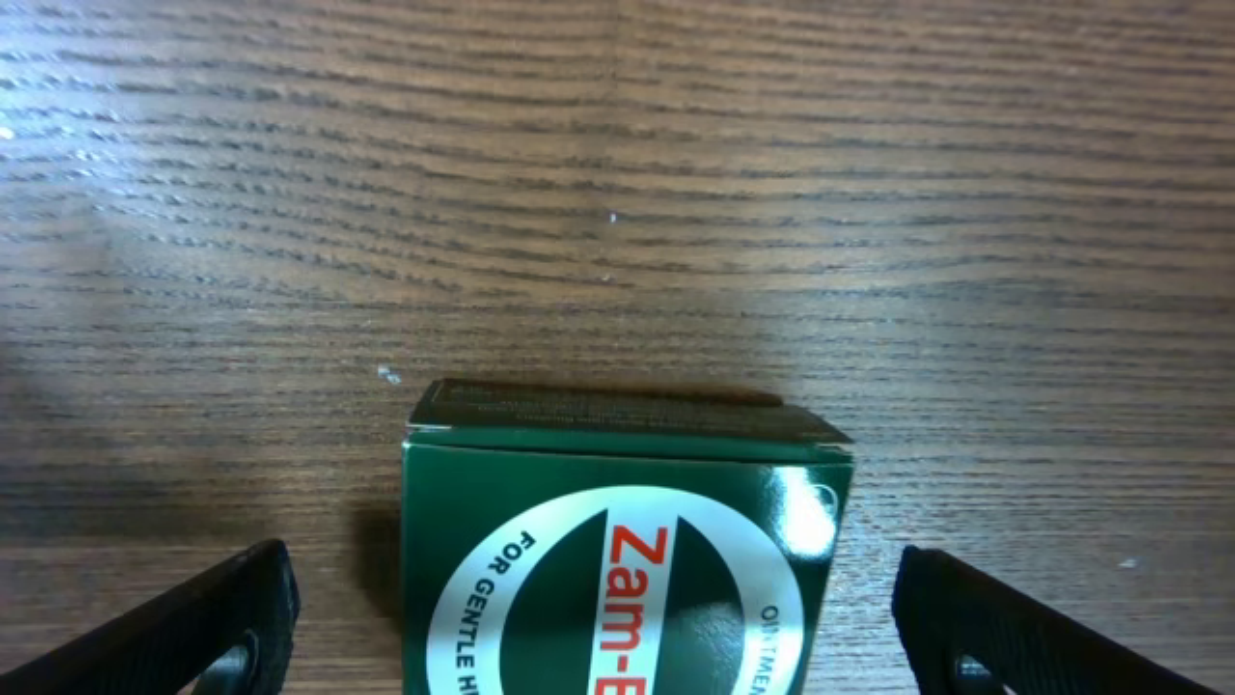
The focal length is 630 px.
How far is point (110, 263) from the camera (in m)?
0.09
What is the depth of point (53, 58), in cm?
8.7
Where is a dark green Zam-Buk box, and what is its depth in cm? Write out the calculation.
Location: (624, 514)
Opposite edges: (404, 537), (834, 537)
Size in pixels = 834 - 404 = 430 px
Real size ≈ 6.0 cm
Distance from the camera = focal length × real size / size in pixels = 630 × 6.0 / 430 = 8.8 cm
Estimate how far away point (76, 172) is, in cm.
9.0
